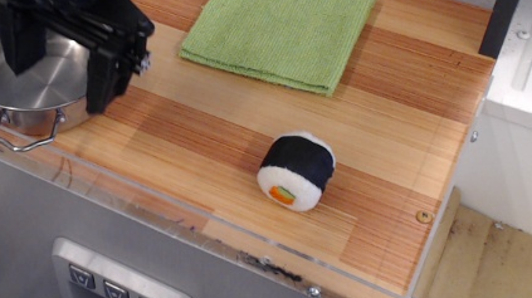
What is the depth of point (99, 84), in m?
0.403
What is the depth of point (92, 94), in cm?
41.1
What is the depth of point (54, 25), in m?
0.412
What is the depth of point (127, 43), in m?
0.396
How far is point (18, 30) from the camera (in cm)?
42.2
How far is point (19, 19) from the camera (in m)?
0.419
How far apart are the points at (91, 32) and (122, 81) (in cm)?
3.8
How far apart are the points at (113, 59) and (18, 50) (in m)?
0.071
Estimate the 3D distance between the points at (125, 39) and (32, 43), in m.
0.075
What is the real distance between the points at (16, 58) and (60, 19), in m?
0.043
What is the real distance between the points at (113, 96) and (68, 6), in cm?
6.6
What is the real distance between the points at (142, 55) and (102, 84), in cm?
2.7
